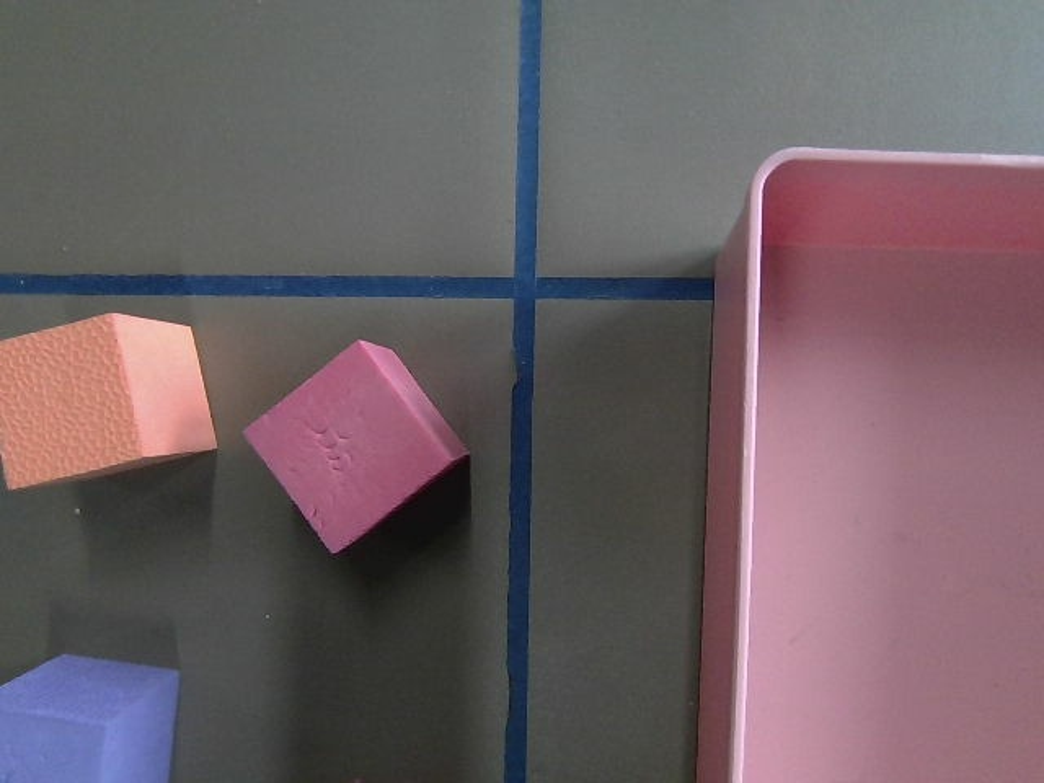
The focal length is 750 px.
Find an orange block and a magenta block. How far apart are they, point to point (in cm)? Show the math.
Orange block: pixel (103, 395), depth: about 30.2 cm
Magenta block: pixel (356, 439), depth: about 30.0 cm
Offset in the image plane: about 10.4 cm
Depth offset = 30.2 - 30.0 = 0.2 cm
Straight-line distance = sqrt(offset in the image plane^2 + depth offset^2) = sqrt(10.4^2 + 0.2^2) = 10.4 cm
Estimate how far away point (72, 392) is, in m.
0.303
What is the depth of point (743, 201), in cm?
34.7
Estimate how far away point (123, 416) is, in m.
0.302
